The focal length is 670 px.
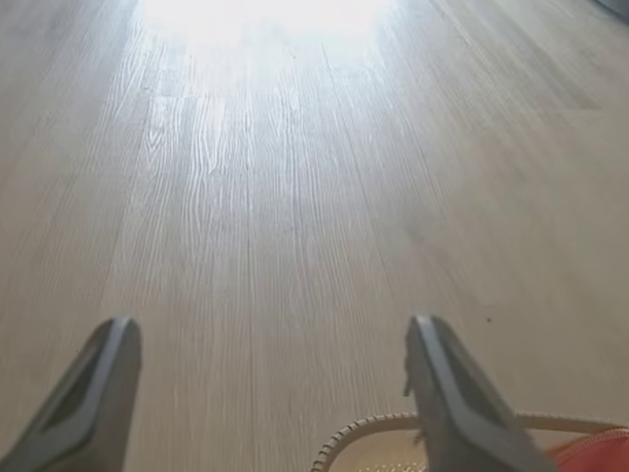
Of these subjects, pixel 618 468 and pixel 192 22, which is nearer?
pixel 618 468

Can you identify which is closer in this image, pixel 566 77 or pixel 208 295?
pixel 208 295

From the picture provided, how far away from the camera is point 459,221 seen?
102.8 centimetres

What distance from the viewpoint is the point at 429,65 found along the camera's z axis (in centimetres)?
154.2

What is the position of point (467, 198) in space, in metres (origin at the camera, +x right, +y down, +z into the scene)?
(0.242, -0.059, 1.084)

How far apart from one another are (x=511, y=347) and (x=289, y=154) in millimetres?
529

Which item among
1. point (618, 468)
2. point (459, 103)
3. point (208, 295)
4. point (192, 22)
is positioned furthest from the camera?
point (192, 22)

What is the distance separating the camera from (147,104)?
1.287 meters

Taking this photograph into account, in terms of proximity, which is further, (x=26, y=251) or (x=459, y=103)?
(x=459, y=103)

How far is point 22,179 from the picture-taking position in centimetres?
104.7

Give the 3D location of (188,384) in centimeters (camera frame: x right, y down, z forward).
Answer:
(-13.9, 16.4, 72.9)

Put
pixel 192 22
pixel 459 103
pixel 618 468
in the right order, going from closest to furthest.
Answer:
pixel 618 468 → pixel 459 103 → pixel 192 22

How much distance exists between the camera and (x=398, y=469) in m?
0.533

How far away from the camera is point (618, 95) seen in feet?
4.847

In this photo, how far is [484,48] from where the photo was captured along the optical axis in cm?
165.5

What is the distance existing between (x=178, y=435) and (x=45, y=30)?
1.231 meters

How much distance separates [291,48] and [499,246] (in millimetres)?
808

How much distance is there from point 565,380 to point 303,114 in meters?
0.726

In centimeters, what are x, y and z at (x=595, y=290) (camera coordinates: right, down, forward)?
(37.7, 7.4, 91.7)

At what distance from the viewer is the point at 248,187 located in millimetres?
1068

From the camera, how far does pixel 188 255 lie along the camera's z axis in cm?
91.5

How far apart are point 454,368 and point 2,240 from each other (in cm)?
94.0
